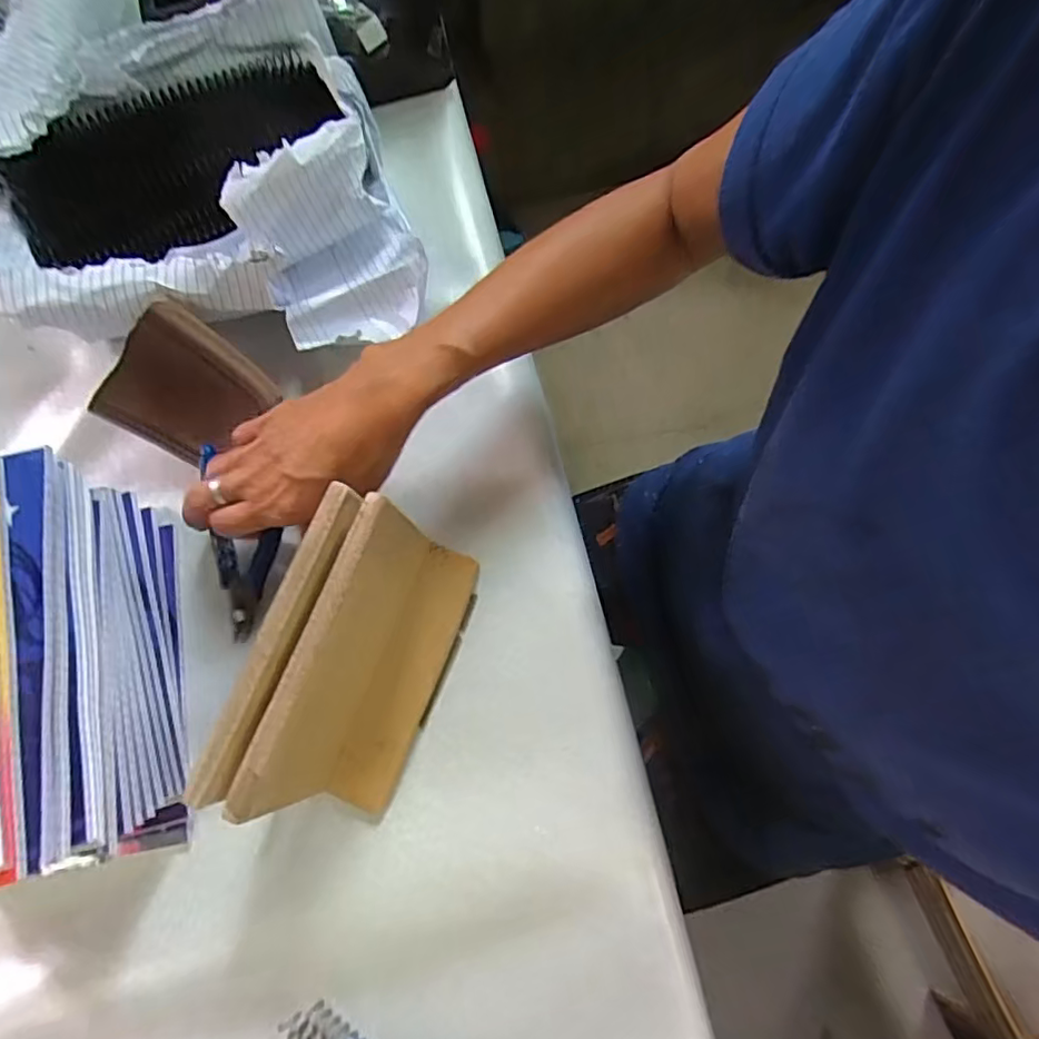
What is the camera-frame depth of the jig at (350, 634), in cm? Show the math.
Edge pixels: (388, 499), (237, 824)
True size across the line of sight ≈ 19.2 cm
Size in pixels = √((388 - 237)² + (824 - 499)²) = 358 px
Focal length ≈ 630 px
Distance from the camera = focal length · true size / size in pixels = 630 · 19.2 / 358 = 33.8 cm
